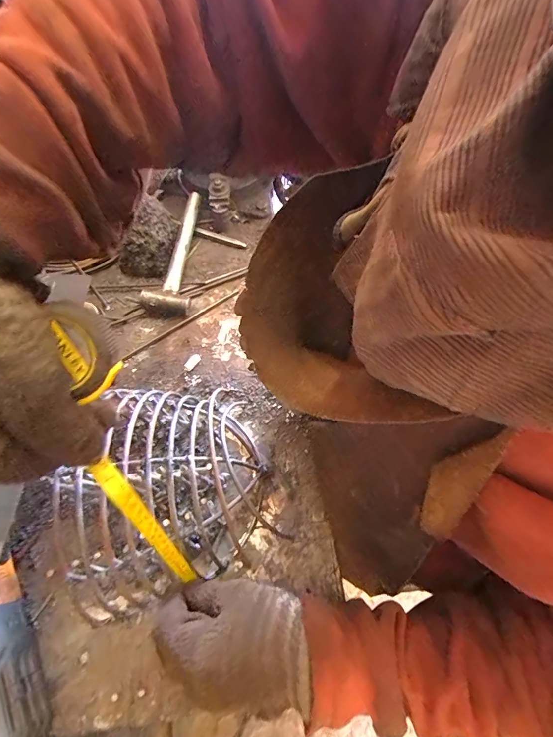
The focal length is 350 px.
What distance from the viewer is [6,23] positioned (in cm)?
15.3

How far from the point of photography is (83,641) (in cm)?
33.7

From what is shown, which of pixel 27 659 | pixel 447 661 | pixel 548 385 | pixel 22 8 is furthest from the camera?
pixel 27 659

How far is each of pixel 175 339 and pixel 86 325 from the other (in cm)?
12.6

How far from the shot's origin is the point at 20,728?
0.27m

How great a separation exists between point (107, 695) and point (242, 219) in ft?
2.17

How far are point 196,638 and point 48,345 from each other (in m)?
0.24

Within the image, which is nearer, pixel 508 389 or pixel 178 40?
pixel 508 389

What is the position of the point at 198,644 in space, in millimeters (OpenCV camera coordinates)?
(-57, 199, 254)

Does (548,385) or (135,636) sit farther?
(135,636)

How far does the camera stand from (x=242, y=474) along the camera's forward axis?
42.3 cm

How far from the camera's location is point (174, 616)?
0.29 meters

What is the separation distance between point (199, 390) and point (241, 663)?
308 mm

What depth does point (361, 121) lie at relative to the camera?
0.25m

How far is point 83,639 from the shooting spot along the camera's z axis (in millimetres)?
338

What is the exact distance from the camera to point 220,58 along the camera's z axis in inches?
8.08

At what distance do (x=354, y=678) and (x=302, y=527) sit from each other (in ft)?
0.50

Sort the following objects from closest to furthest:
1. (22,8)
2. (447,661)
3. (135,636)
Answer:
1. (22,8)
2. (447,661)
3. (135,636)

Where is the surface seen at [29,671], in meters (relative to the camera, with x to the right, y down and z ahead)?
(-0.212, 0.260, 0.300)

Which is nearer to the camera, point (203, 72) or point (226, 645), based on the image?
point (203, 72)

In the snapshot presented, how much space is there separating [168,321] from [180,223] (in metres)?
0.19

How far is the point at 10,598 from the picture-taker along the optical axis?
0.33 meters

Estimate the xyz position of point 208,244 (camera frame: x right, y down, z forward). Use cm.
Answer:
(-12.3, -22.2, 61.8)
